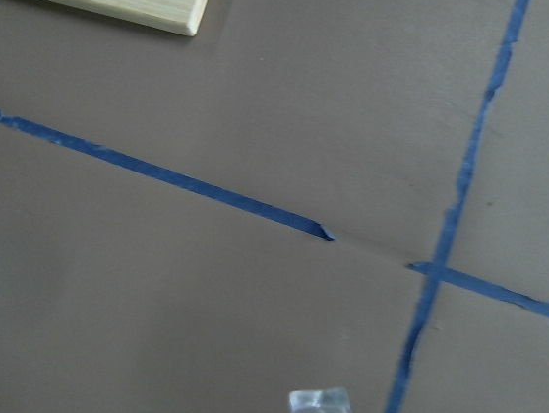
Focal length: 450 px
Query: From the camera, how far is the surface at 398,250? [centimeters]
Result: Estimated at 32.0 cm.
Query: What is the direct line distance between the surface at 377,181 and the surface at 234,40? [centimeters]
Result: About 15.2 cm.
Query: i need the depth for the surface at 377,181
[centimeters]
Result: Roughly 32.6 cm.
